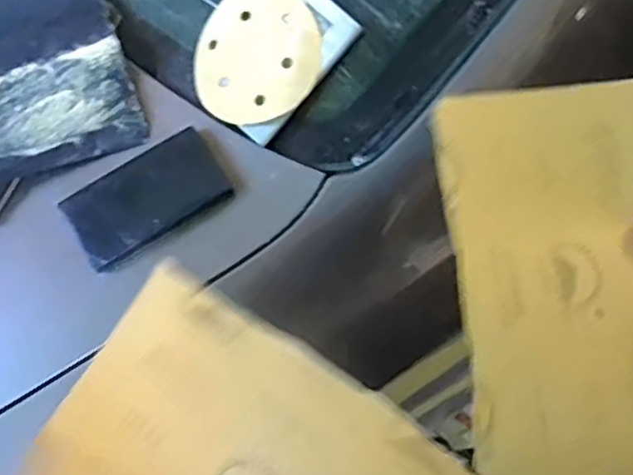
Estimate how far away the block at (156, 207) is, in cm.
58.5
